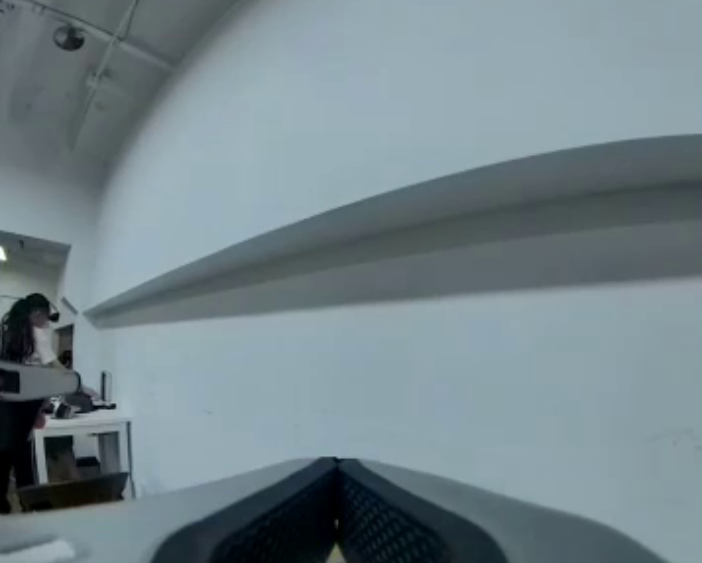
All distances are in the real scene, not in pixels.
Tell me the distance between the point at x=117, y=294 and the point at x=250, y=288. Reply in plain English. Best guess: 0.986 meters.
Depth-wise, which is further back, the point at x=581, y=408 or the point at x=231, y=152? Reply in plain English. The point at x=231, y=152 is farther.
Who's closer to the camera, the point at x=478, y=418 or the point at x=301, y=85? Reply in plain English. The point at x=478, y=418.
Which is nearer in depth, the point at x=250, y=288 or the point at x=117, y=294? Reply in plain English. Should be the point at x=250, y=288.
